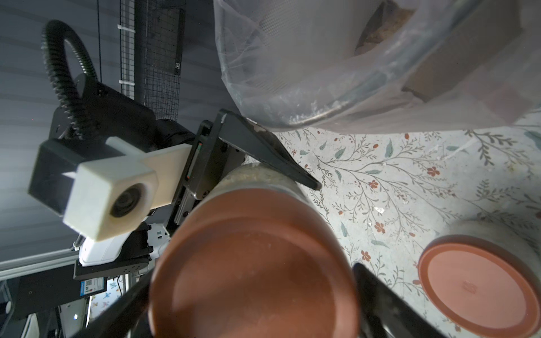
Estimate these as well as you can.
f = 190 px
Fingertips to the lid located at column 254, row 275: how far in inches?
1.3 in in a straight line.
